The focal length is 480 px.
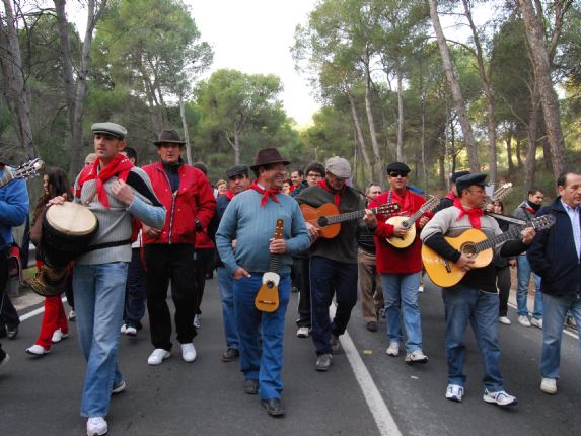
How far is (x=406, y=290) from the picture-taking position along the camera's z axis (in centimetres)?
529

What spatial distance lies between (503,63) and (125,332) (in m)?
22.6

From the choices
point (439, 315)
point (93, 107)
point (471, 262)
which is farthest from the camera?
point (93, 107)

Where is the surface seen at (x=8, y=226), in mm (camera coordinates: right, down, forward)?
(-2320, 71, 3947)

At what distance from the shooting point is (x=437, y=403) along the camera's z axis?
404 centimetres

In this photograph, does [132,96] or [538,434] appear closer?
[538,434]

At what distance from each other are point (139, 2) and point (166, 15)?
2.08 metres

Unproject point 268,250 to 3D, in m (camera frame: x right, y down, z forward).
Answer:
(-0.18, 0.27, 3.93)

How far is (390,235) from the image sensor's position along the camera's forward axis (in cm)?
532

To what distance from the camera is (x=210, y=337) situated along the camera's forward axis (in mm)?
5878

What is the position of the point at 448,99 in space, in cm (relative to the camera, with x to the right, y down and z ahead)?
(1179, -880, 3562)

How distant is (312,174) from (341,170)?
84.4 inches

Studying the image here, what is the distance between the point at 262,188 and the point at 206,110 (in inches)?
1607

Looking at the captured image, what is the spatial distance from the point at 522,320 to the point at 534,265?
3.12m

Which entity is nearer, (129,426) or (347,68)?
(129,426)

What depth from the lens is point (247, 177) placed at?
21.3ft

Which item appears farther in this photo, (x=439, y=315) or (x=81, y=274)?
(x=439, y=315)

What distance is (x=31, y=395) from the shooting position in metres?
3.95

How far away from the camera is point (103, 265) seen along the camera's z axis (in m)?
3.48

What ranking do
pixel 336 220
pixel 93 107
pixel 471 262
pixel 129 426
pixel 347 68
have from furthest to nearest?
pixel 347 68 > pixel 93 107 > pixel 336 220 > pixel 471 262 > pixel 129 426

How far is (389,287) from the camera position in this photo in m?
5.41

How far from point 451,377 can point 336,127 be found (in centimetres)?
4389

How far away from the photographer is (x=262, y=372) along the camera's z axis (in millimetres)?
3880
